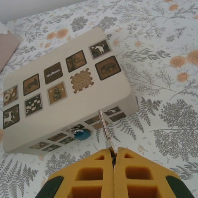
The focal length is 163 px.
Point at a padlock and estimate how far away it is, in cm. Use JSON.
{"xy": [80, 133], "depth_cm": 30.0}
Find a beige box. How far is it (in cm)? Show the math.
Pixel: (63, 91)
Edges: (4, 125), (120, 67)
Apparent span = sqrt((120 - 4)^2 + (125 - 67)^2) = 130 px
Real span: about 23.9 cm
Depth = focal length * real span / apparent span = 163 * 23.9 / 130 = 30.0 cm
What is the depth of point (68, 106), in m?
0.27
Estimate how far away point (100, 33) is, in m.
0.32
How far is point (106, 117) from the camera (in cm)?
29.4
